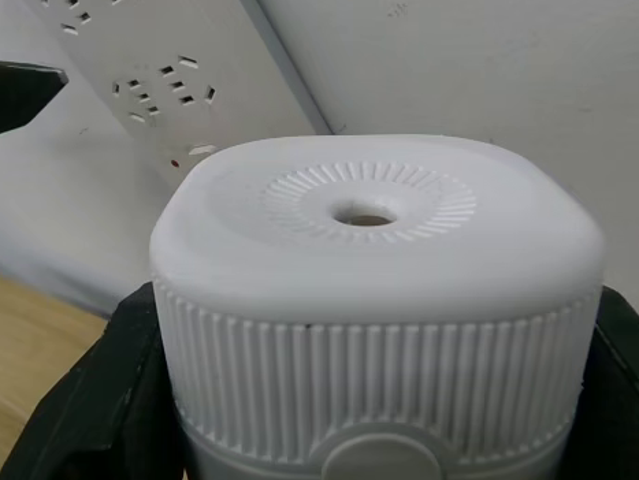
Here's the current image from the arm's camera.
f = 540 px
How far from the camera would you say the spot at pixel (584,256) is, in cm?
About 6.2 cm

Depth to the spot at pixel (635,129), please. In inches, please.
About 6.0 in

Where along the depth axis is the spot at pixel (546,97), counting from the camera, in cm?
About 16.0 cm

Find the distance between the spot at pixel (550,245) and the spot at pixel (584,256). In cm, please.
About 0.4 cm

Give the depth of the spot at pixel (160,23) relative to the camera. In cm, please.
About 18.8 cm

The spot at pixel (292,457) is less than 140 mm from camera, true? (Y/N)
Y

